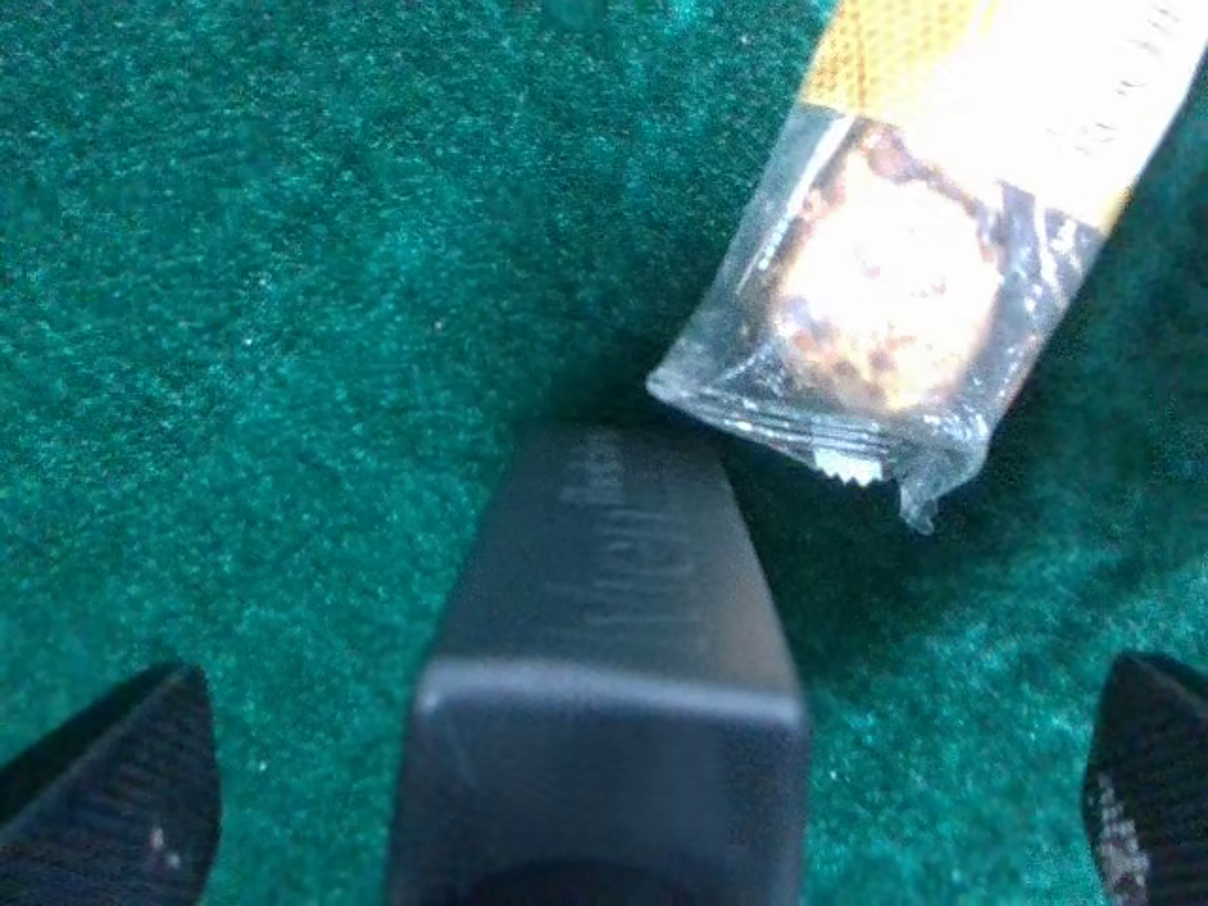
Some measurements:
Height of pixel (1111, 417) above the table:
0 centimeters
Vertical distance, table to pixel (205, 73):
0 centimeters
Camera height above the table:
19 centimeters
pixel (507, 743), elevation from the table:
10 centimeters
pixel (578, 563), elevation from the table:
7 centimeters
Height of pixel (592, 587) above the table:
8 centimeters
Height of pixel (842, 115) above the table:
2 centimeters
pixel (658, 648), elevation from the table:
9 centimeters
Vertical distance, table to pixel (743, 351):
2 centimeters
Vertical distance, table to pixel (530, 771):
10 centimeters
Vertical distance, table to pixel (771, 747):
10 centimeters
